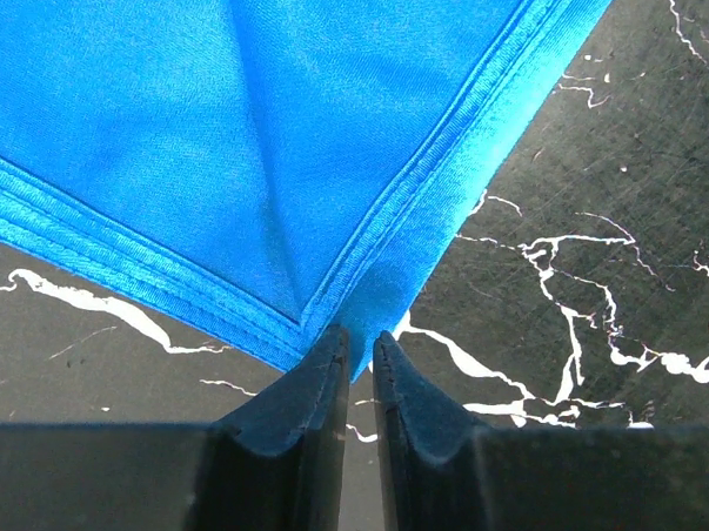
how far is the hand from the cloth at (x=232, y=148) at the finger tips
About 6.4 centimeters straight-line.
